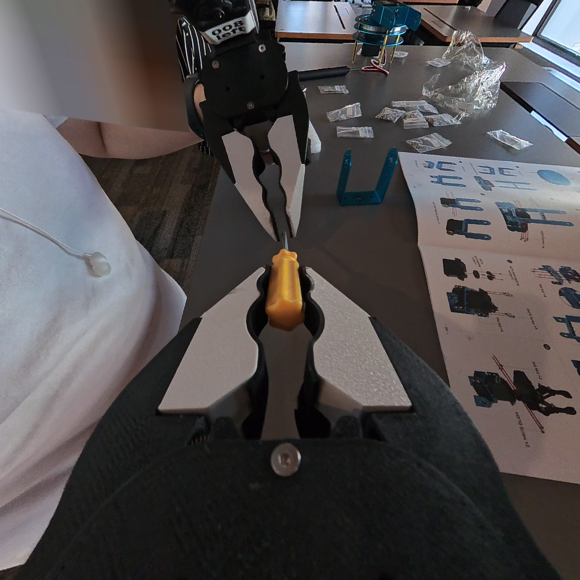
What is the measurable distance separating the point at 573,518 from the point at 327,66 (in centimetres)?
83.2

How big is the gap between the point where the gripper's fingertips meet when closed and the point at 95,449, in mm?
118

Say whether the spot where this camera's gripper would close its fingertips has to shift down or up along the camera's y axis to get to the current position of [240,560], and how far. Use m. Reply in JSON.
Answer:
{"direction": "down", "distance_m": 0.056}

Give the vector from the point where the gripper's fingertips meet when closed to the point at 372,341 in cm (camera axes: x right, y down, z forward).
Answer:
(3.0, 3.1, -6.9)

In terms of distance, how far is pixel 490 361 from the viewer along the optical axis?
20.9 cm

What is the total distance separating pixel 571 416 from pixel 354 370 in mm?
239

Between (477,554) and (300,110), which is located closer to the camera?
(477,554)

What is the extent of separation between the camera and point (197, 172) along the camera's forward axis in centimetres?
219.8

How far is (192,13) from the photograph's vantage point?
145 mm

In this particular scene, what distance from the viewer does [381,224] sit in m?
0.300

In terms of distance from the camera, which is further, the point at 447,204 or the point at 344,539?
the point at 447,204

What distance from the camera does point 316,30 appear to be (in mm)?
2031

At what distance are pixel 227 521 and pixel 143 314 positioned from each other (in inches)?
9.41

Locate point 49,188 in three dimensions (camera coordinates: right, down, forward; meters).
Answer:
(-0.182, -0.077, 0.184)

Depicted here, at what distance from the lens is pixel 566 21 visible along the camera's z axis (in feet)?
10.206

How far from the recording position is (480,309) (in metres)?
0.236

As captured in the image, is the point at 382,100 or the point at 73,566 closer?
the point at 73,566

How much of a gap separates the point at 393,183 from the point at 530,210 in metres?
0.164

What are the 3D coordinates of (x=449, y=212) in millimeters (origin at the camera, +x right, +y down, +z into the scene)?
(193, -94, 295)

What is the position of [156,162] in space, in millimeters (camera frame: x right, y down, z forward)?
(-1239, -1183, 2266)

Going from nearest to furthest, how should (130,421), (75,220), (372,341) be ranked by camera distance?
(130,421)
(372,341)
(75,220)

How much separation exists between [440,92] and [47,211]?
692 millimetres

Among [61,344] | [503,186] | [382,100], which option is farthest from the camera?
[382,100]

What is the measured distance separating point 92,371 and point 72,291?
2.54 inches

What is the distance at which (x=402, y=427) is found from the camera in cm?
5.9

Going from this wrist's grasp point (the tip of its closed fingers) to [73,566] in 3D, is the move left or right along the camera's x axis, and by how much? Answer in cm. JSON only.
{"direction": "left", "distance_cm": 3.2}

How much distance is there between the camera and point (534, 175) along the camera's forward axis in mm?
361
